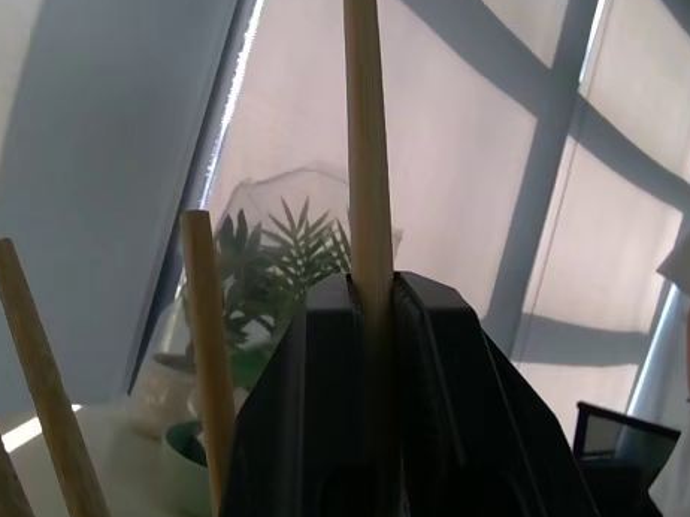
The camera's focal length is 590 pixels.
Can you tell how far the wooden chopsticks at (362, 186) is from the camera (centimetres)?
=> 9.5 centimetres
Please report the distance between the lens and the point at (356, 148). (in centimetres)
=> 9.6 centimetres
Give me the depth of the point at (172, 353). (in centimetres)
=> 64.3 centimetres
